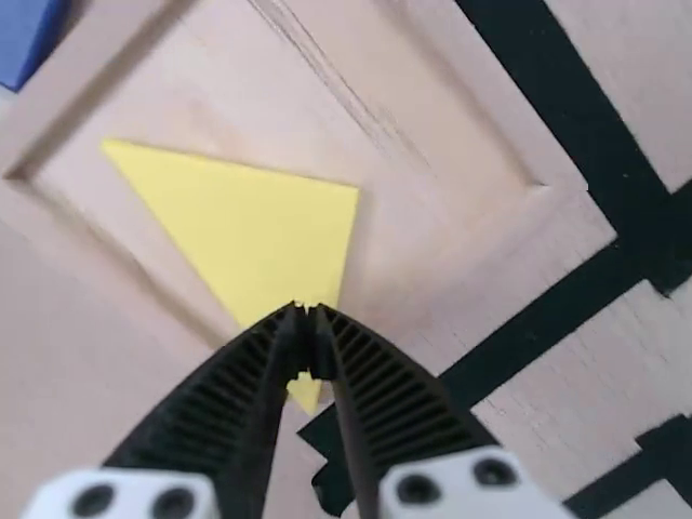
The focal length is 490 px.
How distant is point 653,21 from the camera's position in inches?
5.27

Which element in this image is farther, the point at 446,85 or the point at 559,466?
the point at 559,466

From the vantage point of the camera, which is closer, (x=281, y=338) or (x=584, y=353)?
(x=281, y=338)

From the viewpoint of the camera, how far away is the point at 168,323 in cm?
15.1

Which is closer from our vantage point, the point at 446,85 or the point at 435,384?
the point at 435,384

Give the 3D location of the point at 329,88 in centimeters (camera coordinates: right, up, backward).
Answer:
(-0.3, 4.5, -13.3)

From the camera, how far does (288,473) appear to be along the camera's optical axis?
0.580 ft

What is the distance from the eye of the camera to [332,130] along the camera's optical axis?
137 millimetres

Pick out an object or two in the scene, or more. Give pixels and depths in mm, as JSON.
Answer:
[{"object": "yellow triangle", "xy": [253, 231], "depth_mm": 144}]

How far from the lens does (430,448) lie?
3.32 inches

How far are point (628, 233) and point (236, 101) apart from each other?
0.125m

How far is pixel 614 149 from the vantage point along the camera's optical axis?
0.474 feet

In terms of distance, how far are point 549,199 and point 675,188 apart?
42 millimetres

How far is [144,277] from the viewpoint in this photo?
0.476ft

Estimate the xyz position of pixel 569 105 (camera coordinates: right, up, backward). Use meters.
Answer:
(0.065, 0.042, -0.140)

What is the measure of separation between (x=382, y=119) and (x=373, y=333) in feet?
0.198

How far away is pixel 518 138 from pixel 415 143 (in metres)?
0.028

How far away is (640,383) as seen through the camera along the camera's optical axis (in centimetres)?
17.3
